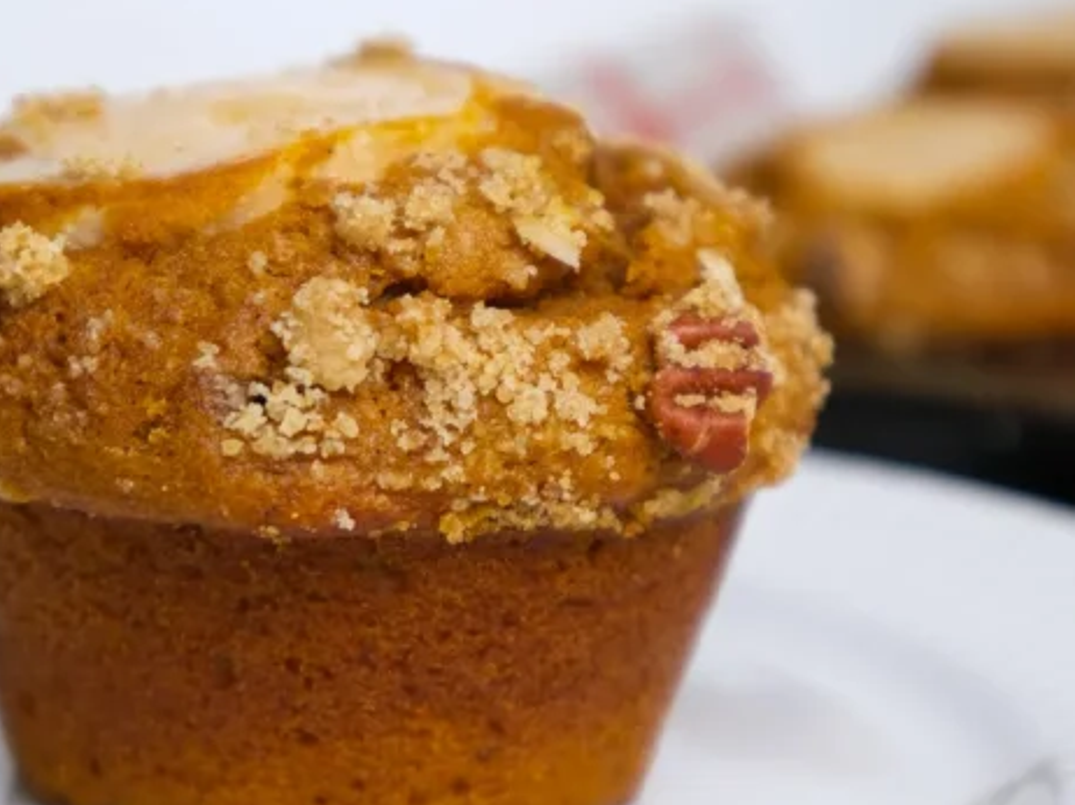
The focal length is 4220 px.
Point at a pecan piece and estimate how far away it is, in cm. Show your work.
Pixel: (708, 389)
Edge pixels: (708, 319), (708, 471)
Apparent size = 471 - 319 = 152 px
True size ≈ 1.2 cm
Distance = focal length * true size / apparent size = 4220 * 1.2 / 152 = 33.3 cm
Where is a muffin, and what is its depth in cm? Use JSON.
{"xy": [326, 445], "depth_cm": 32.9}
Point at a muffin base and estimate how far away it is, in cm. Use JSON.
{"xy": [331, 678], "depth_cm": 35.1}
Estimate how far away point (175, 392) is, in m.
0.332
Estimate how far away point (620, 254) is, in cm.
34.9
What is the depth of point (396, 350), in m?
0.332
